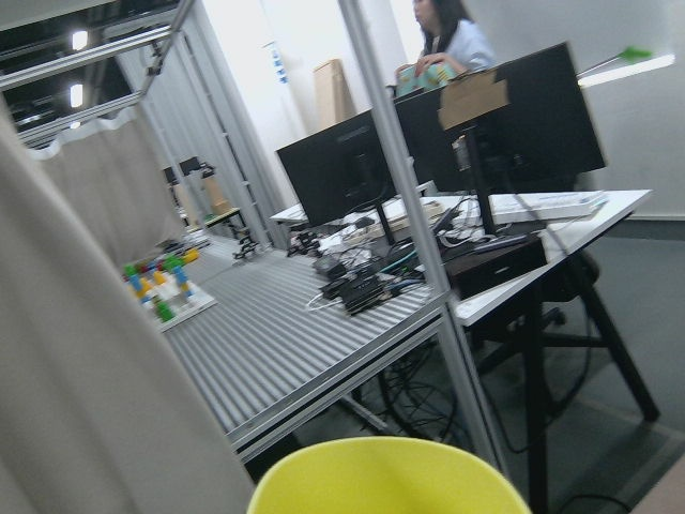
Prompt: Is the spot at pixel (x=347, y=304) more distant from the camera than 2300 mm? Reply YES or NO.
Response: NO

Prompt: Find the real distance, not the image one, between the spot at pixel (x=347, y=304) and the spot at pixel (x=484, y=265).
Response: My estimate is 337 mm.

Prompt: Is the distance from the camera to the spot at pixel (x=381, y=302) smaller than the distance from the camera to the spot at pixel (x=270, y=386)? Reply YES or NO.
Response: NO

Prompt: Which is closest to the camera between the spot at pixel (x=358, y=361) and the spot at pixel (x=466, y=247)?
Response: Pretty sure it's the spot at pixel (x=358, y=361).

